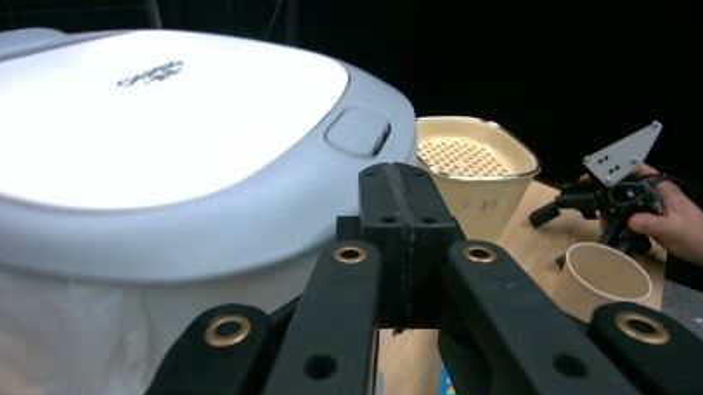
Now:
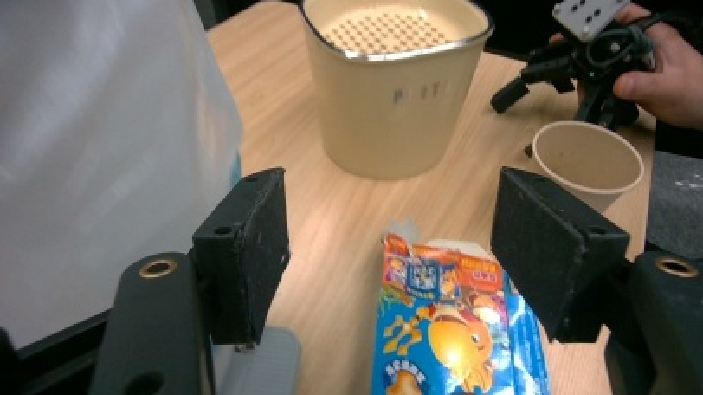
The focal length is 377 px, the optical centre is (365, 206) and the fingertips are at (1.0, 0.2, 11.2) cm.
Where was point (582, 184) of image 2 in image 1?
[605, 292]
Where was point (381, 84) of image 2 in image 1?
[455, 194]
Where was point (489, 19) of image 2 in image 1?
[537, 162]
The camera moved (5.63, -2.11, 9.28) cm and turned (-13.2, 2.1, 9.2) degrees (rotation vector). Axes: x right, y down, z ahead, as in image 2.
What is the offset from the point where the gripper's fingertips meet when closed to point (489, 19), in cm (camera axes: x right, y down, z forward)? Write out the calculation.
Same point in image 1: (537, 162)
Lens distortion: small
With the camera's turn undone = (537, 162) rotated by (13.2, -2.1, -9.2) degrees = (514, 44)
Shift in x = 514 - 489 = 25 px
Pixels from centre = 514 - 365 = 149 px
Depth = (focal length * move right - pixels from centre * move ahead) / shift = (377 * 5.63 - 149 * 9.28) / 25 = (2122.51 - 1382.72) / 25 = 739.79 / 25 = 29.6 cm
Right of the camera = (x - centre x) * depth / focal length = (489 - 365) * 29.6 / 377 = 9.7 cm
Down from the camera = (y - centre y) * depth / focal length = (19 - 206) * 29.6 / 377 = -14.7 cm
Offset = (right, down, depth) - fingertips = (9.7, -14.7, 29.6) - (1.0, 0.2, 11.2) = (8.7, -14.9, 18.4) cm
Between the fingers? no
